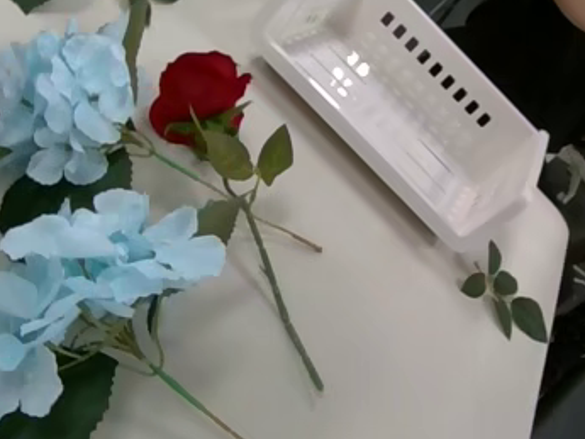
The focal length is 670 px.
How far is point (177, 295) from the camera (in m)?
0.489
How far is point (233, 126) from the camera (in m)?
0.600
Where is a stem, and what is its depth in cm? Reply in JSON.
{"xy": [183, 392], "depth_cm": 43.2}
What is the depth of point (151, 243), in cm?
36.5
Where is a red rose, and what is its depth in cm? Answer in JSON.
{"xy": [200, 83], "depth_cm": 56.4}
